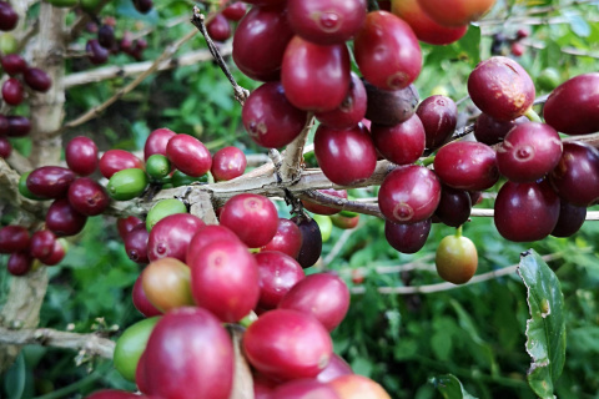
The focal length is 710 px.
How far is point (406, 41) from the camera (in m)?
0.122
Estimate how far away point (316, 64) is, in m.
0.120
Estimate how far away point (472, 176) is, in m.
0.140
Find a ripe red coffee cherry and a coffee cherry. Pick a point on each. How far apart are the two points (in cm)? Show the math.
Ripe red coffee cherry: pixel (287, 344), depth ≈ 11.4 cm
Coffee cherry: pixel (387, 51), depth ≈ 12.2 cm
Offset in the image plane ≈ 5.2 cm
Depth offset = 12.2 - 11.4 = 0.8 cm
Straight-line distance = √(offset in the image plane² + depth offset²) = √(5.2² + 0.8²) = 5.3 cm
